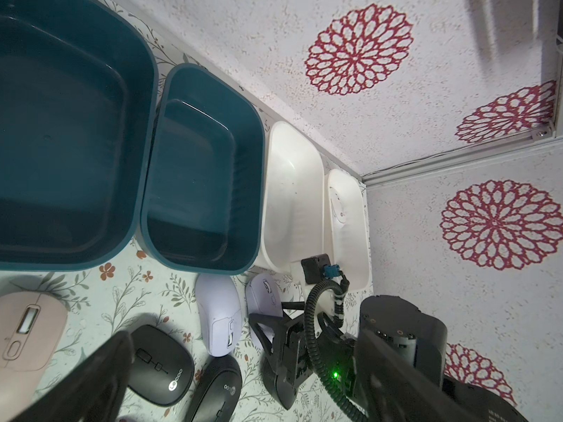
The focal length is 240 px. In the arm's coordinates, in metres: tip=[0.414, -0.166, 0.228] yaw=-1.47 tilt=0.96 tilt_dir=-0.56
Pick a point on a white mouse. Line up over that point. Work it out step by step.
White mouse: at (217, 298)
Where the gripper would land: (111, 297)
Error right in the image ~ 0.119 m
Error up in the image ~ -0.007 m
Image right, in the arm's axes = (cos(yaw), sin(yaw)) = (cos(-1.47), sin(-1.47)) = (0.101, -0.995)
Image up, in the arm's axes = (-sin(yaw), cos(yaw)) = (0.995, 0.101)
Move = error right * image right + error up * image up = 0.119 * (0.101, -0.995) + (-0.007) * (0.995, 0.101) = (0.005, -0.119) m
Goal = tip + move = (0.414, -0.166) + (0.005, -0.119) = (0.419, -0.285) m
Distance to move = sqrt(0.005**2 + (-0.119)**2) = 0.119 m
Lined up to begin with (within 0.02 m)? 0.119 >= 0.02, so no
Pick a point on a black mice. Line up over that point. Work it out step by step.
Black mice: at (163, 368)
Where the gripper would land: (111, 297)
Error right in the image ~ 0.051 m
Error up in the image ~ -0.070 m
Image right, in the arm's axes = (cos(yaw), sin(yaw)) = (cos(-1.47), sin(-1.47)) = (0.101, -0.995)
Image up, in the arm's axes = (-sin(yaw), cos(yaw)) = (0.995, 0.101)
Move = error right * image right + error up * image up = 0.051 * (0.101, -0.995) + (-0.070) * (0.995, 0.101) = (-0.064, -0.058) m
Goal = tip + move = (0.414, -0.166) + (-0.064, -0.058) = (0.350, -0.224) m
Distance to move = sqrt((-0.064)**2 + (-0.058)**2) = 0.086 m
Lined up to begin with (within 0.02 m)? 0.086 >= 0.02, so no
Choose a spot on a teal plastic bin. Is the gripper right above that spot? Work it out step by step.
Teal plastic bin: at (203, 195)
Where the gripper would land: (111, 297)
Error right in the image ~ 0.110 m
Error up in the image ~ 0.131 m
Image right, in the arm's axes = (cos(yaw), sin(yaw)) = (cos(-1.47), sin(-1.47)) = (0.101, -0.995)
Image up, in the arm's axes = (-sin(yaw), cos(yaw)) = (0.995, 0.101)
Move = error right * image right + error up * image up = 0.110 * (0.101, -0.995) + 0.131 * (0.995, 0.101) = (0.141, -0.096) m
Goal = tip + move = (0.414, -0.166) + (0.141, -0.096) = (0.555, -0.262) m
Distance to move = sqrt(0.141**2 + (-0.096)**2) = 0.171 m
Lined up (within 0.02 m)? 0.171 >= 0.02, so no
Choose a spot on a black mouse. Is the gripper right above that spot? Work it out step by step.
Black mouse: at (217, 391)
Where the gripper would land: (111, 297)
Error right in the image ~ 0.125 m
Error up in the image ~ -0.112 m
Image right, in the arm's axes = (cos(yaw), sin(yaw)) = (cos(-1.47), sin(-1.47)) = (0.101, -0.995)
Image up, in the arm's axes = (-sin(yaw), cos(yaw)) = (0.995, 0.101)
Move = error right * image right + error up * image up = 0.125 * (0.101, -0.995) + (-0.112) * (0.995, 0.101) = (-0.099, -0.136) m
Goal = tip + move = (0.414, -0.166) + (-0.099, -0.136) = (0.315, -0.302) m
Distance to move = sqrt((-0.099)**2 + (-0.136)**2) = 0.168 m
Lined up (within 0.02 m)? 0.168 >= 0.02, so no
